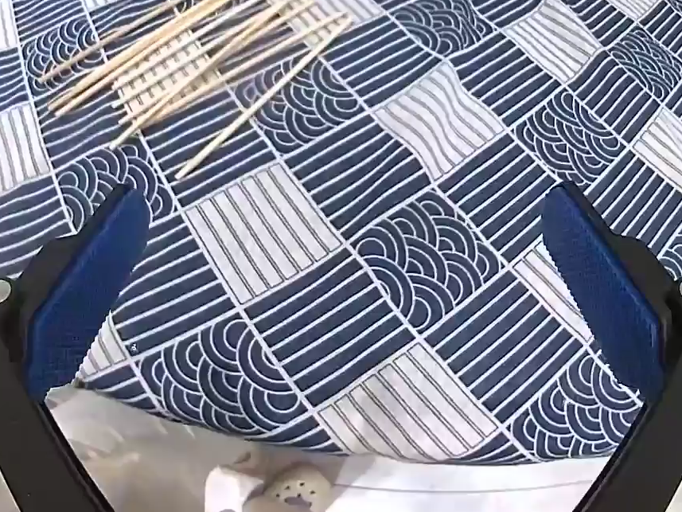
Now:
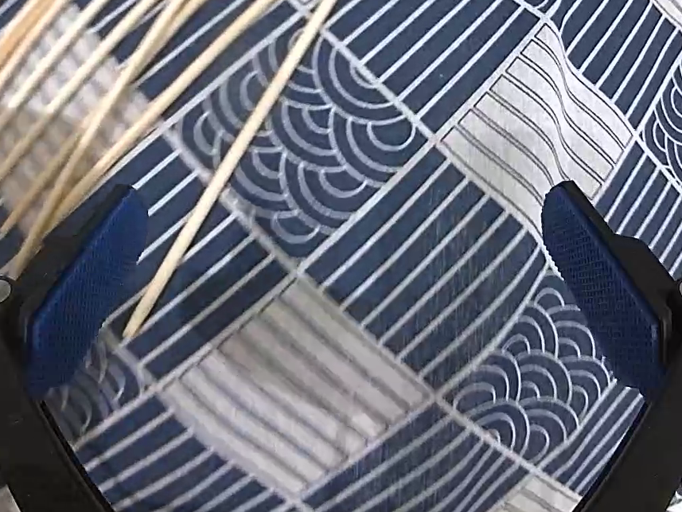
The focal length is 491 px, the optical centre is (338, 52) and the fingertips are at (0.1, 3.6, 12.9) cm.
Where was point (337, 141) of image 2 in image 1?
[316, 104]
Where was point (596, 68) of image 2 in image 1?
[482, 91]
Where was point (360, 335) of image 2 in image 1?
[308, 200]
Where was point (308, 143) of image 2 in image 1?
[300, 103]
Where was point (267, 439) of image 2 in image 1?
[237, 253]
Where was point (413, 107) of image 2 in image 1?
[360, 94]
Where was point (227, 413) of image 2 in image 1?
[218, 230]
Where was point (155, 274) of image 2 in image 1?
[199, 152]
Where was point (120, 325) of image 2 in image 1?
[170, 175]
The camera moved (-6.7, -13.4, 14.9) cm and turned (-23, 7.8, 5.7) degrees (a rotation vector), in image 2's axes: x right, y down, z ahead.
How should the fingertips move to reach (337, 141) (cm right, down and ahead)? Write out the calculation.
Same point in image 1: (316, 104)
Lens distortion: small
Without the rotation = (316, 104) rotated by (23, -7.8, -5.7) degrees = (240, -93)
Parallax in y = -93 − 141 = -234 px
Pixels from centre = -93 − 52 = -145 px
Depth = (focal length × move down − pixels from centre × move ahead) ÷ parallax = (491 × (-13.4) − (-145) × 14.9) ÷ (-234) = (-6579.4 − (-2160.5)) ÷ (-234) = -4418.9 ÷ (-234) = 18.9 cm
Right of the camera = (x − centre x) × depth ÷ focal length = (337 − 338) × 18.9 ÷ 491 = 0.0 cm
Down from the camera = (y − centre y) × depth ÷ focal length = (141 − 52) × 18.9 ÷ 491 = 3.4 cm
Offset = (right, down, depth) − fingertips = (0.0, 3.4, 18.9) − (0.1, 3.6, 12.9) = (-0.1, -0.2, 6.0) cm
If I closed now, would that point be between the fingertips? no
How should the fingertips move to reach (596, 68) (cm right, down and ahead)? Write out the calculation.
Same point in image 1: (482, 91)
Lens distortion: significant, but it mostly cancels in the depth
Without the rotation = (482, 91) rotated by (23, -7.8, -5.7) degrees = (410, -122)
Parallax in y = -122 − 68 = -190 px
Pixels from centre = -122 − 52 = -174 px
Depth = (focal length × move down − pixels from centre × move ahead) ÷ parallax = (491 × (-13.4) − (-174) × 14.9) ÷ (-190) = (-6579.4 − (-2592.6)) ÷ (-190) = -3986.8 ÷ (-190) = 21.0 cm
Right of the camera ≈ 12.3 cm
Down from the camera ≈ 0.7 cm
Offset = (right, down, depth) − fingertips = (12.3, 0.7, 21.0) − (0.1, 3.6, 12.9) = (12.2, -2.9, 8.1) cm
If I closed now, would that point be between the fingertips? no
